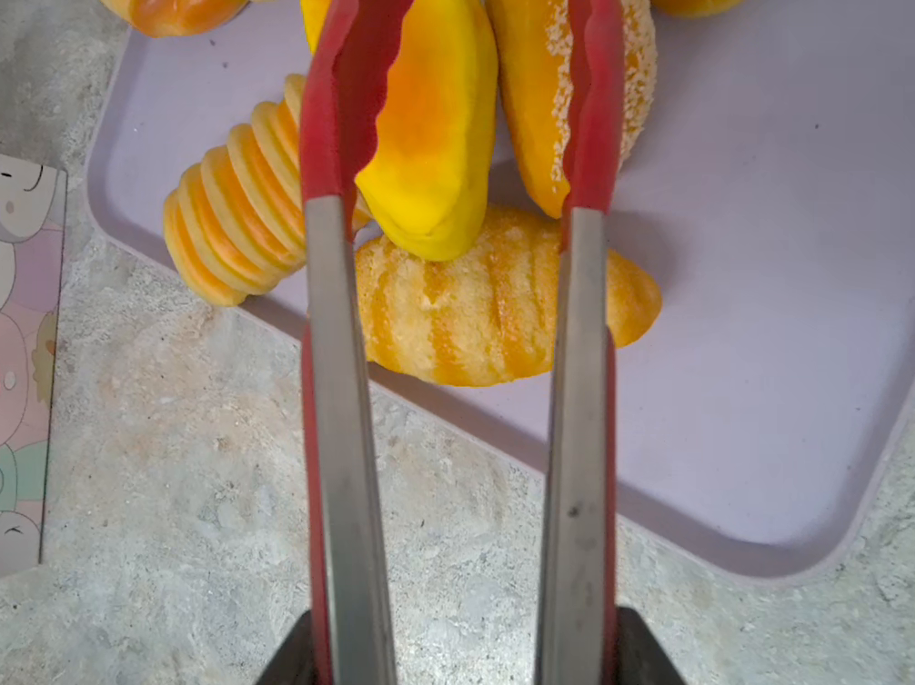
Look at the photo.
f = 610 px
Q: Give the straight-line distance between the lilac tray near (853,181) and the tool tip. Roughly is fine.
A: 20 centimetres
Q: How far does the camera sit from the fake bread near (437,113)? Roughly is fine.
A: 19 centimetres
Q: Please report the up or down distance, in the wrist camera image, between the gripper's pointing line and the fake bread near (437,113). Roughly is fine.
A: 5 centimetres up
